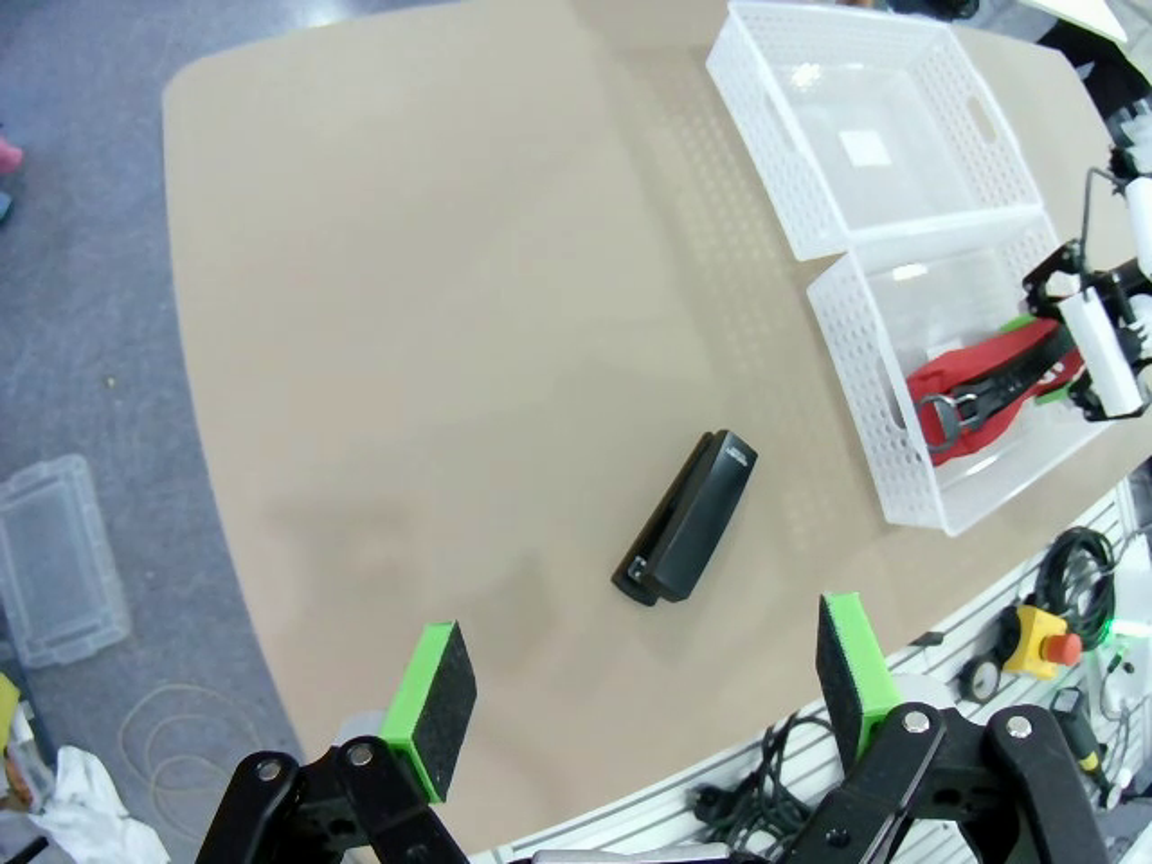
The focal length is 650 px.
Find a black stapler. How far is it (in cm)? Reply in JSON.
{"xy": [670, 553], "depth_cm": 36.9}
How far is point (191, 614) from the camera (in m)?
1.078
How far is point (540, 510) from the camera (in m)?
0.402
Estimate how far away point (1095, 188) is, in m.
0.643
